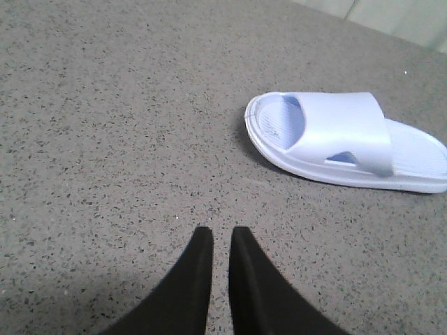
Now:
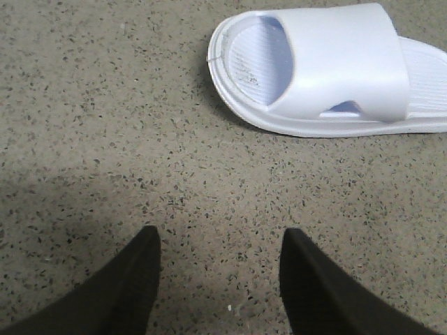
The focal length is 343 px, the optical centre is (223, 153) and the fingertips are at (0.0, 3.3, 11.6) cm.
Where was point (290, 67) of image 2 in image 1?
[303, 126]
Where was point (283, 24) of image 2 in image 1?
[299, 100]
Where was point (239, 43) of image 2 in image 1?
[267, 110]
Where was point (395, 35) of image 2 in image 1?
[382, 113]
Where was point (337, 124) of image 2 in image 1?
[340, 171]
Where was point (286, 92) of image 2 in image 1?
[299, 140]
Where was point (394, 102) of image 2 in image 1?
[381, 154]
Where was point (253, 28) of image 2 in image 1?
[278, 104]
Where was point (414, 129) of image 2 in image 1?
[404, 186]
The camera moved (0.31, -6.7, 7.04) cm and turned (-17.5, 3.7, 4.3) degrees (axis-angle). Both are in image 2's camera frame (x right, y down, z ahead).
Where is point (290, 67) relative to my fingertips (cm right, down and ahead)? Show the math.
Same point in image 1: (303, 126)
Lens distortion: small
Corrected for the turn = (303, 126) rotated by (17.5, -3.7, -4.3) degrees = (279, 10)
Parallax in y = 10 - 67 = -57 px
Pixels from centre = 10 - 153 = -143 px
Depth = (focal length * move down - pixels from centre * move ahead) / parallax = (343 * (-6.7) - (-143) * 7.04) / (-57) = (-2298.1 - (-1006.72)) / (-57) = -1291.38 / (-57) = 22.7 cm
Right of the camera = (x - centre x) * depth / focal length = (290 - 223) * 22.7 / 343 = 4.4 cm
Down from the camera = (y - centre y) * depth / focal length = (67 - 153) * 22.7 / 343 = -5.7 cm
From the fingertips = (right, down, depth) - fingertips = (4.4, -5.7, 22.7) - (0.0, 3.3, 11.6) = (4.4, -9.0, 11.1) cm
Between the fingers? no
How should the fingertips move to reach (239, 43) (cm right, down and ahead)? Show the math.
Same point in image 1: (267, 110)
Lens distortion: small
Corrected for the turn = (267, 110) rotated by (17.5, -3.7, -4.3) degrees = (240, -6)
Parallax in y = -6 - 43 = -49 px
Pixels from centre = -6 - 153 = -159 px
Depth = (focal length * move down - pixels from centre * move ahead) / parallax = (343 * (-6.7) - (-159) * 7.04) / (-49) = (-2298.1 - (-1119.36)) / (-49) = -1178.74 / (-49) = 24.1 cm
Right of the camera = (x - centre x) * depth / focal length = (239 - 223) * 24.1 / 343 = 1.1 cm
Down from the camera = (y - centre y) * depth / focal length = (43 - 153) * 24.1 / 343 = -7.7 cm
From the fingertips = (right, down, depth) - fingertips = (1.1, -7.7, 24.1) - (0.0, 3.3, 11.6) = (1.1, -11.0, 12.5) cm
Between the fingers? no
